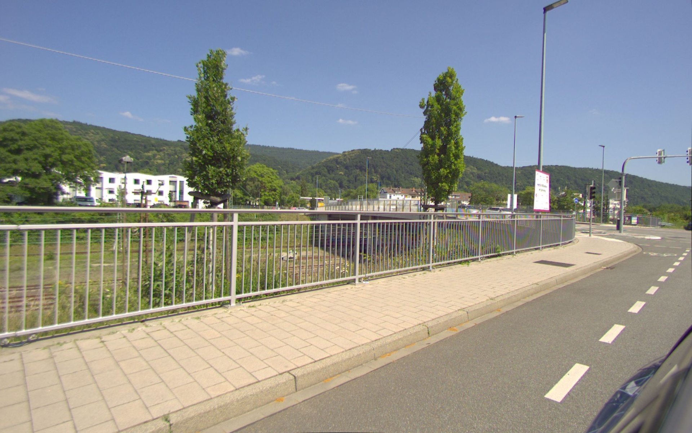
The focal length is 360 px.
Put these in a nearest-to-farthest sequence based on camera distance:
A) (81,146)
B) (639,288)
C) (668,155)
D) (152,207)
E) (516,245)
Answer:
(152,207), (639,288), (516,245), (668,155), (81,146)

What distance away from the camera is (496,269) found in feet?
27.6

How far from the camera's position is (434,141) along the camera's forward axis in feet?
34.7

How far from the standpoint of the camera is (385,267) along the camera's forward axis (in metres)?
8.25

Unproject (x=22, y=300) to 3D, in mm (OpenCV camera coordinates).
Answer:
(-26227, 6973, 29402)

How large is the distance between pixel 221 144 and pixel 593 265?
10046 mm

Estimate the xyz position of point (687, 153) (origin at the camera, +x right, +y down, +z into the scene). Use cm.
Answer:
(2550, -418, 2636)

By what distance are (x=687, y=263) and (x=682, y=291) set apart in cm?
568

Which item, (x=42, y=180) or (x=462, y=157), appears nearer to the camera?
(x=462, y=157)

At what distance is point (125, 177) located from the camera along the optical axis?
19.8 metres

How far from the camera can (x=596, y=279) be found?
831 centimetres

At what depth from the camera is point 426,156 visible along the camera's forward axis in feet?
36.7

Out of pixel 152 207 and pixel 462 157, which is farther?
pixel 462 157

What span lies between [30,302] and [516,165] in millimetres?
42061

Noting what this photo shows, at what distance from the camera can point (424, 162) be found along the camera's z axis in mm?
10824

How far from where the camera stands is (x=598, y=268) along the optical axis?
1003 centimetres

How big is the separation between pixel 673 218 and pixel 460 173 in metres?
65.8

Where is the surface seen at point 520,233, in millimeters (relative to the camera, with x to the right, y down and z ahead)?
(5871, 659, 11713)

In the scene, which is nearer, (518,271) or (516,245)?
(518,271)

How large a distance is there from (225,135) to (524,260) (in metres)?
8.58

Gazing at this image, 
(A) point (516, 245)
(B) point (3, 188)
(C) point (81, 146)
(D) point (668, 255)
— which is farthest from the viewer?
(C) point (81, 146)

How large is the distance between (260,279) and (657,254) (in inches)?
1390

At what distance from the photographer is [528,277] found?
7.63m
